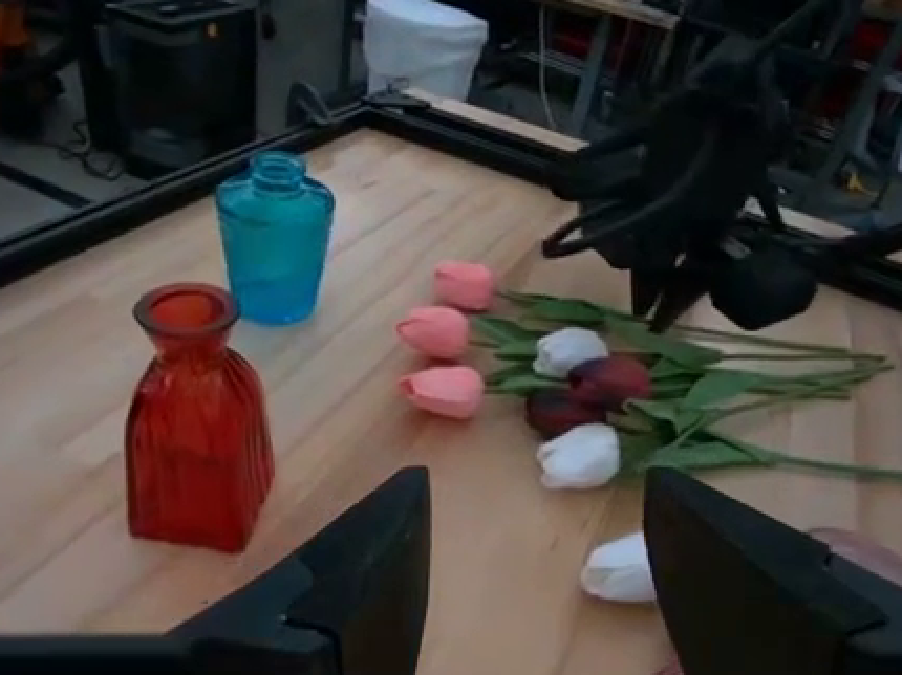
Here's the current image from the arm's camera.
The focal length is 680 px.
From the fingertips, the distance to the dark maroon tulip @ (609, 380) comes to 27.8 cm.
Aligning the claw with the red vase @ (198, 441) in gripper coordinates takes 12.5 cm left and 6.0 cm down.
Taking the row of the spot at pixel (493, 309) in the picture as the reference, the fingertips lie below it.
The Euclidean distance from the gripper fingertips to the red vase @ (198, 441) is 20.6 cm.
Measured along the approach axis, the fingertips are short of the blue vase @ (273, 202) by 31.4 cm.
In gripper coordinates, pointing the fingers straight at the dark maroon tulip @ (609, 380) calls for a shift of 6.1 cm right and 7.3 cm down.
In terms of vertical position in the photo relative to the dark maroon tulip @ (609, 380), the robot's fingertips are further down.
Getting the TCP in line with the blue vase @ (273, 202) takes 13.3 cm left and 2.0 cm up.
